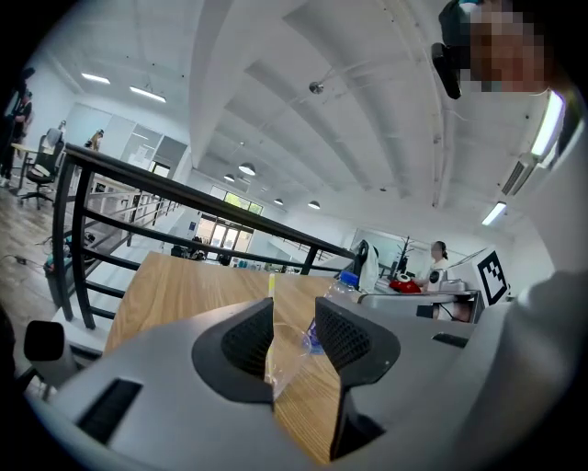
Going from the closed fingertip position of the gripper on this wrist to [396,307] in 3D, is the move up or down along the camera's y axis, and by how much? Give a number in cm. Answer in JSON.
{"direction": "down", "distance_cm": 2.5}

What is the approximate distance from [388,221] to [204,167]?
8.83 meters

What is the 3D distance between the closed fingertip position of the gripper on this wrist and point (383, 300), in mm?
91

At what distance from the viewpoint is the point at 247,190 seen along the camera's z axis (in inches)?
286.50

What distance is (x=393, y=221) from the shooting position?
4905mm

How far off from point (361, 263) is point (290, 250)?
656.0 centimetres

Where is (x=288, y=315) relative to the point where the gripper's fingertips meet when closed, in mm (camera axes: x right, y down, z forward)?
(-29, 214, 306)

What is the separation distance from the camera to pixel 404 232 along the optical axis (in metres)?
4.58

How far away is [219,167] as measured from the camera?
6.20 meters

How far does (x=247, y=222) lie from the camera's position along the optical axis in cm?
72.6

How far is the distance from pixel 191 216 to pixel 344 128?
8.50m

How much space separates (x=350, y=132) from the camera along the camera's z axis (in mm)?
3036

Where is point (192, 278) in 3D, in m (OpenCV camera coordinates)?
(-0.331, 0.145, 0.377)

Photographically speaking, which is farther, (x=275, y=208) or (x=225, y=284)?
(x=275, y=208)

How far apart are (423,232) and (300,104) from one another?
573.0cm

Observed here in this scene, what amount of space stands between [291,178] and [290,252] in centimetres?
394.7

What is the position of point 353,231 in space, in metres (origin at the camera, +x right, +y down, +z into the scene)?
(2.787, -0.103, 6.385)

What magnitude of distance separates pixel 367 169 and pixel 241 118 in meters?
4.50

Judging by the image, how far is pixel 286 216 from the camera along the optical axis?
8.17 metres

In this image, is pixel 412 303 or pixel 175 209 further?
pixel 175 209

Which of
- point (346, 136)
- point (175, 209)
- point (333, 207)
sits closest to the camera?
point (346, 136)

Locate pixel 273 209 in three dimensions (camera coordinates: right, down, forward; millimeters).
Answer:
(-1339, -1479, 8317)

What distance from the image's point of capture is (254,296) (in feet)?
1.44

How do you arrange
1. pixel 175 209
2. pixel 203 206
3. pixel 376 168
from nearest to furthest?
pixel 203 206
pixel 376 168
pixel 175 209

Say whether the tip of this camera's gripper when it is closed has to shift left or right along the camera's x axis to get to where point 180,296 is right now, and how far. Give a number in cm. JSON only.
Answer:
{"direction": "left", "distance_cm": 30.1}

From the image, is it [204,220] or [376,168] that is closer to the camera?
[376,168]

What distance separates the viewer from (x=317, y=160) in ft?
16.49
